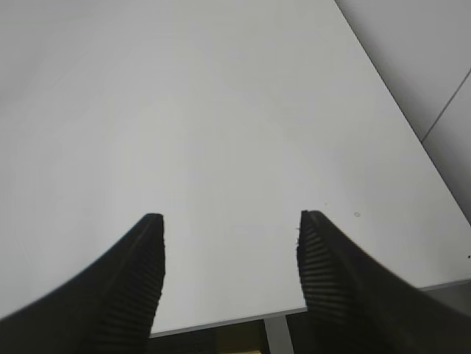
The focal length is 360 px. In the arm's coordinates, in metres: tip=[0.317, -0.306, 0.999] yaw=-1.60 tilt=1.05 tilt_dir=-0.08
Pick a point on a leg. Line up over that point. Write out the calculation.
Leg: at (275, 335)
Going straight down, the gripper lands at: (208, 353)
Offset right in the image ≈ 0.075 m
Offset up in the image ≈ 0.028 m
Image right, in the arm's axes = (cos(yaw), sin(yaw)) = (cos(-1.60), sin(-1.60)) = (-0.029, -1.000)
Image up, in the arm's axes = (-sin(yaw), cos(yaw)) = (1.000, -0.029)
Move = offset right × image right + offset up × image up = 0.075 × (-0.029, -1.000) + 0.028 × (1.000, -0.029) = (0.026, -0.076) m
Target = tip + move = (0.317, -0.306) + (0.026, -0.076) = (0.343, -0.382) m
Distance to move = √(0.026² + (-0.076)²) = 0.080 m
Lined up before moving (within 0.02 m)? 0.080 ≥ 0.02, so no
